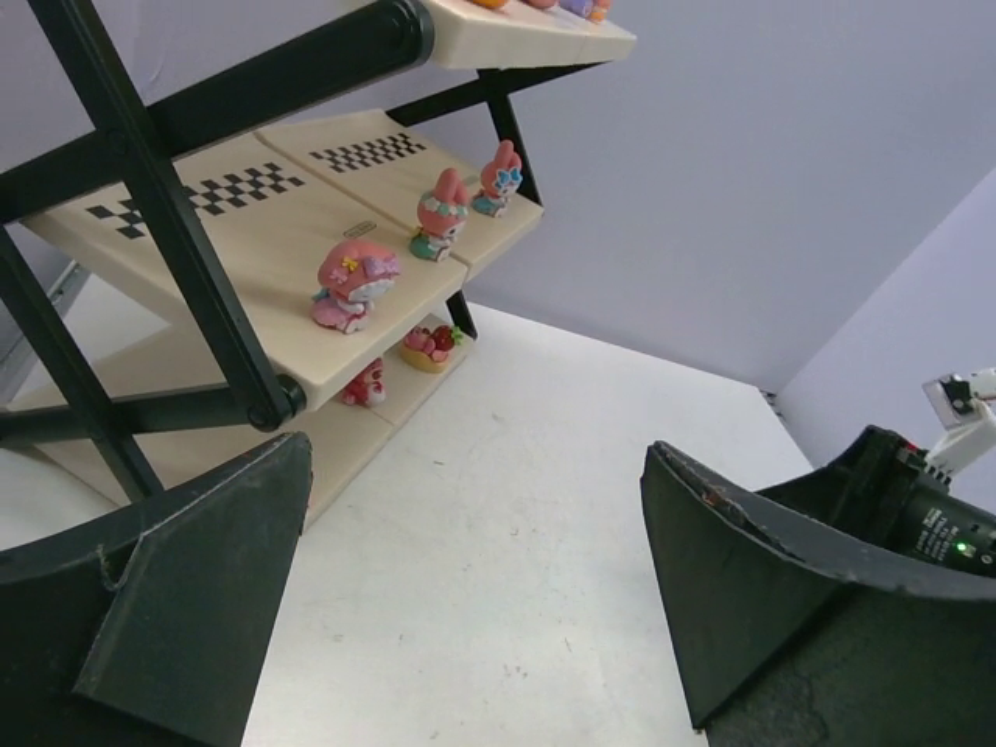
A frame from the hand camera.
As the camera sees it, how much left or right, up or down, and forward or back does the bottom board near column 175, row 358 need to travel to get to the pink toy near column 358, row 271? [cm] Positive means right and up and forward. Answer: (+21.9, +4.1, -21.7)
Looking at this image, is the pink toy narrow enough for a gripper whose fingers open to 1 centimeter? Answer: no
